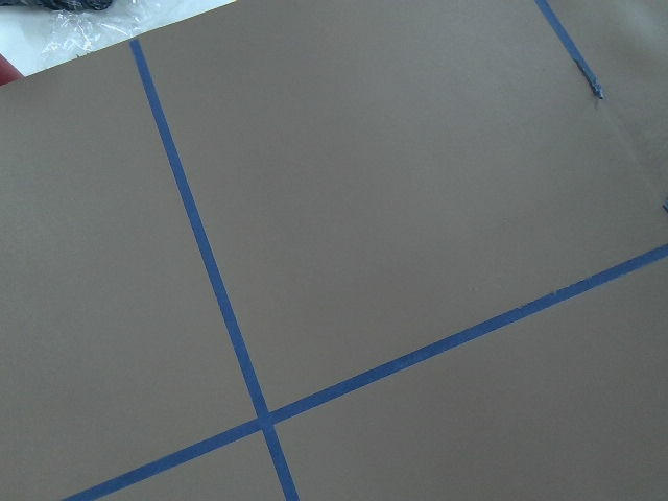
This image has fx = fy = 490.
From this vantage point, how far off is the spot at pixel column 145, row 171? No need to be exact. 0.46 metres
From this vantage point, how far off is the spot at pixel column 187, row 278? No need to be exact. 0.43 metres
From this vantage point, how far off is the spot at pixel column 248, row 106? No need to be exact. 0.48 metres
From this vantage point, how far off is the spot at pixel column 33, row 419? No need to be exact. 0.41 metres
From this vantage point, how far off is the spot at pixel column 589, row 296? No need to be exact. 0.42 metres
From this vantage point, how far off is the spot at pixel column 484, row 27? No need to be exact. 0.49 metres
